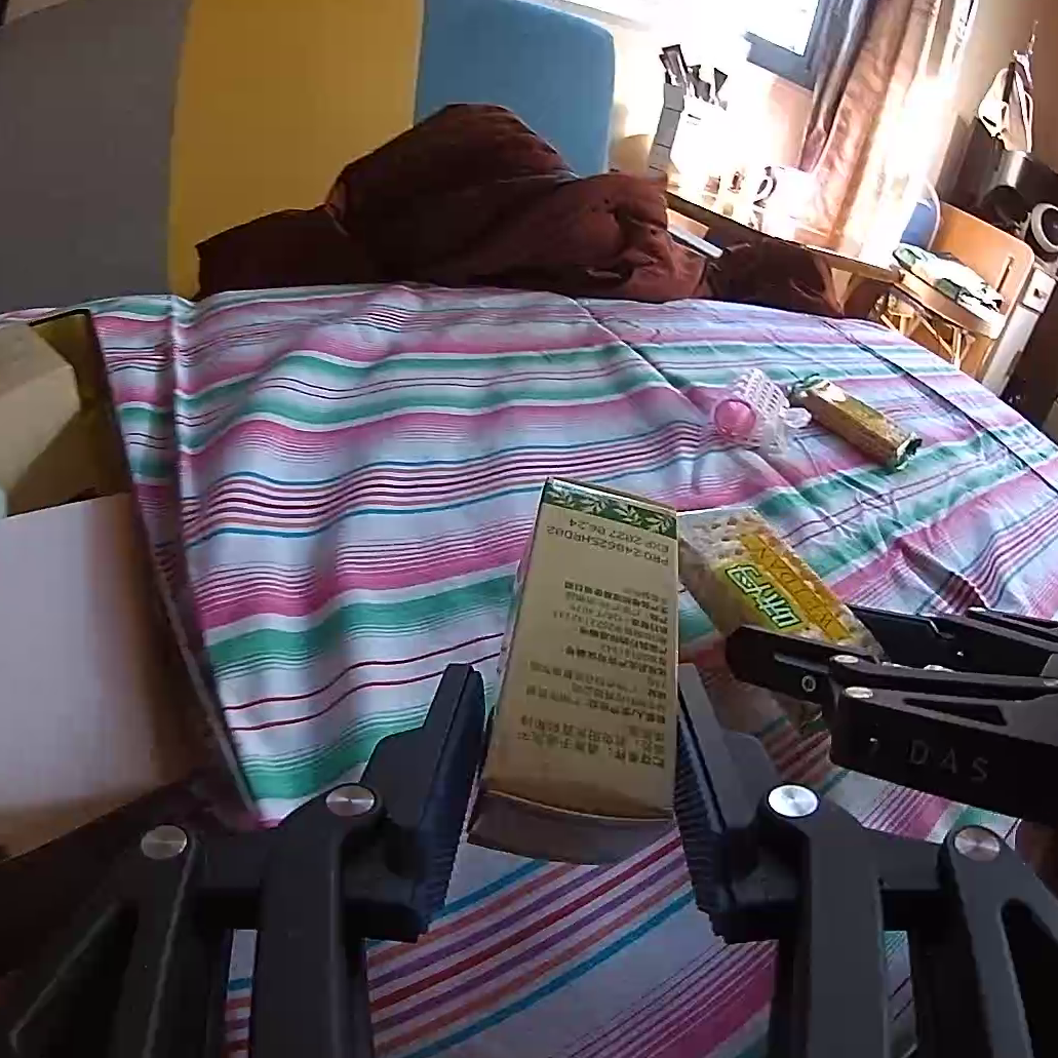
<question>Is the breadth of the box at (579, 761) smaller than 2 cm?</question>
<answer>no</answer>
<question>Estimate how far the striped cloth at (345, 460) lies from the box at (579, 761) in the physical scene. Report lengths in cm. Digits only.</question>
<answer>21.6</answer>
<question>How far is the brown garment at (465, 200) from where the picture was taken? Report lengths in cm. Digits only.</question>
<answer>45.5</answer>
